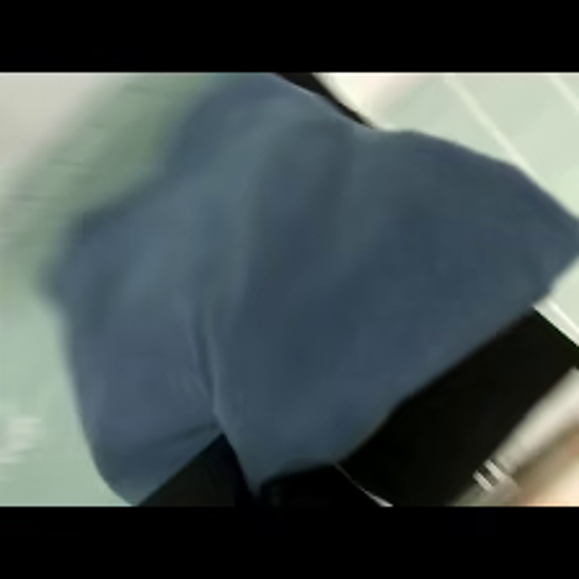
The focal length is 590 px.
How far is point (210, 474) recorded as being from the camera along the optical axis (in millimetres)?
148

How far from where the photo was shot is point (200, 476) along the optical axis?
147 millimetres
